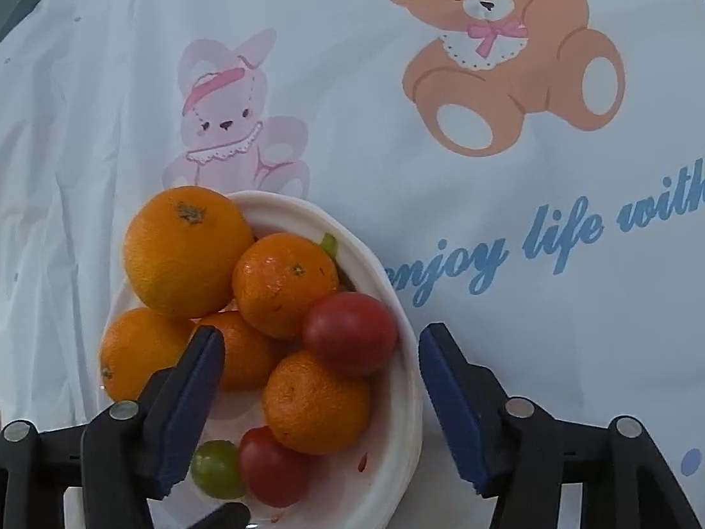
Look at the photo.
Query: Shifting the red fruit at x=349, y=330 which way, right or left in the camera view, would widen the horizontal gap between it and the bear at x=513, y=49?
Options: right | left
Result: left
Query: Which object has less sideways clearance from the picture's right border, the red fruit at x=349, y=330 or the bear at x=513, y=49?
Options: the bear | the red fruit
Result: the bear
Query: If someone viewed this photo upside down, would the bear at x=513, y=49 look lower than the red fruit at x=349, y=330 to them?
Options: no | yes
Result: yes
